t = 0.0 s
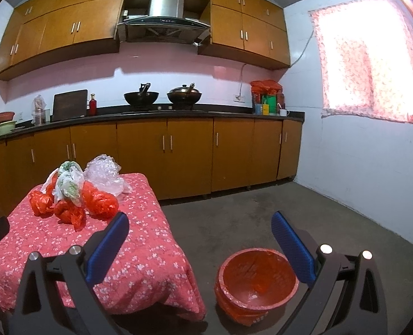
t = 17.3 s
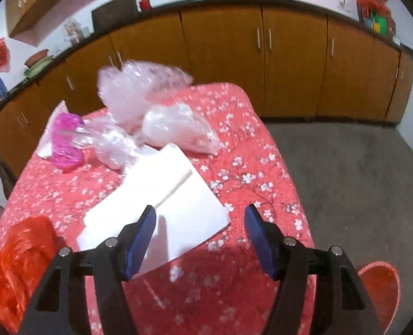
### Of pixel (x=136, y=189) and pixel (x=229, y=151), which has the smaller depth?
pixel (x=136, y=189)

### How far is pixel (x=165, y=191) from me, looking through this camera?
0.14 m

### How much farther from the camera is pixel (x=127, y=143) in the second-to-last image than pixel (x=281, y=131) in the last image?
0.19 m

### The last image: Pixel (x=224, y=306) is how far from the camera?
0.09 m

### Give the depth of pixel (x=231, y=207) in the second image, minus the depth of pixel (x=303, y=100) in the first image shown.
-1.56 m

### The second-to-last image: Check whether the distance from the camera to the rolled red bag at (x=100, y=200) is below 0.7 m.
yep

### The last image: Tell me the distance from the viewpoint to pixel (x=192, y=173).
0.15 m

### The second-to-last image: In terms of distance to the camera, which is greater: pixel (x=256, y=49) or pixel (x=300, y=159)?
pixel (x=300, y=159)

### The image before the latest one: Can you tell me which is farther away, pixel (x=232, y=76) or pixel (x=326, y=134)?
pixel (x=232, y=76)

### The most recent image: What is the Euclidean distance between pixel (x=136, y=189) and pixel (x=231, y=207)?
0.09 m

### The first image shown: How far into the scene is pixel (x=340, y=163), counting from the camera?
1.35 m

